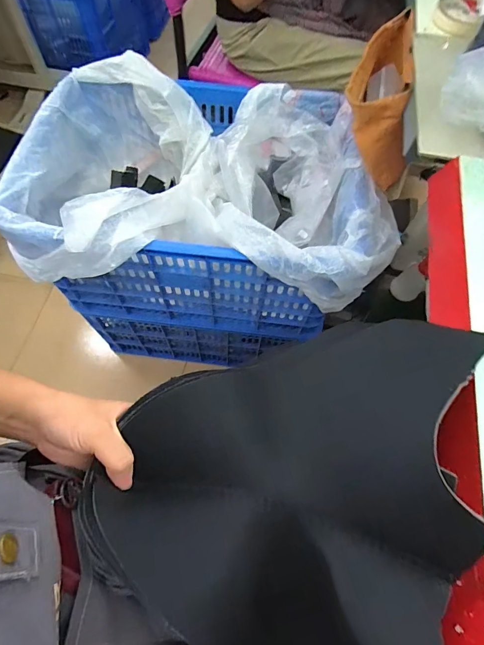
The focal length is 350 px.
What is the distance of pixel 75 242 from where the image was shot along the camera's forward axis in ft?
1.608

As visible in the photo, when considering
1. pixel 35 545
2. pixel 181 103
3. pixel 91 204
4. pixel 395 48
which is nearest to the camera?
pixel 35 545

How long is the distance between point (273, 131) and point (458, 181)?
1.424 feet

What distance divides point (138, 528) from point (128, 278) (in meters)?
0.479

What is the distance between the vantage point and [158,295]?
699 mm

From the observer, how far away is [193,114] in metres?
0.703

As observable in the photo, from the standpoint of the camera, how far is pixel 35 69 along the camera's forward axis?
1.314 meters

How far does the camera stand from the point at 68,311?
1.220m

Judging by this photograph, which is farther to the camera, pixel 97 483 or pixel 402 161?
pixel 402 161

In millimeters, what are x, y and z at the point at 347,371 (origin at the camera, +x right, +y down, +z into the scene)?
(81, 36, 275)

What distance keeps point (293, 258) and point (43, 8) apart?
1425 millimetres

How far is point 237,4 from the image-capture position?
27.79 inches

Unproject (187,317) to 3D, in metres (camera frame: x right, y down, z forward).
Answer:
(-0.121, -0.017, 0.776)

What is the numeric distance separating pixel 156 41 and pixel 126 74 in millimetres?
1340

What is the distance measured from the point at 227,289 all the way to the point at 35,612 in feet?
1.659

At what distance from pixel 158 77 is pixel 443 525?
31.87 inches

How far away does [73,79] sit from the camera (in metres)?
0.685

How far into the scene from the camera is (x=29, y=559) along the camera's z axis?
0.218 meters

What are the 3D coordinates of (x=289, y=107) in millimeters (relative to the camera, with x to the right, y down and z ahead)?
(91, -424, 677)

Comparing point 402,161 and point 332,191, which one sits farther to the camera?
point 332,191

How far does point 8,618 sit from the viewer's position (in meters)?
0.197

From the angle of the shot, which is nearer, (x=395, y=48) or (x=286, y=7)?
(x=395, y=48)

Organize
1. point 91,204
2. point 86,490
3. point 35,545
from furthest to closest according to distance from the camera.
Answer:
point 91,204 > point 86,490 > point 35,545
